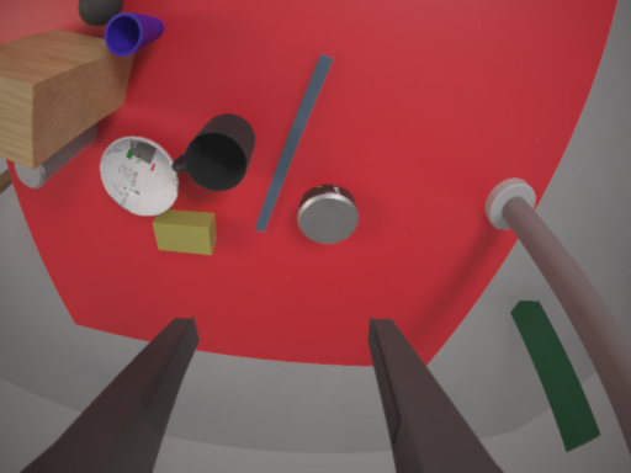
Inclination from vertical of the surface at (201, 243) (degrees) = 90
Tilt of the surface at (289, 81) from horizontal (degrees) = 0
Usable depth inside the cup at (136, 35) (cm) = 7
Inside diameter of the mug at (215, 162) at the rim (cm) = 7
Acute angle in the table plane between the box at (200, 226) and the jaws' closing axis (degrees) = 7
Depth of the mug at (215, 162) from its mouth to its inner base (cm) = 6
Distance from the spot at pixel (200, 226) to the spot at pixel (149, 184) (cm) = 10
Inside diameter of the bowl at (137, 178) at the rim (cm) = 12
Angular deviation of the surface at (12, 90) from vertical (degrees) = 90
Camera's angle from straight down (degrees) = 38
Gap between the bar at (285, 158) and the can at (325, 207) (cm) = 3
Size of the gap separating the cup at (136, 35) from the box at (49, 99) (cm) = 1
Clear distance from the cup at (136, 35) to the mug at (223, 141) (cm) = 12
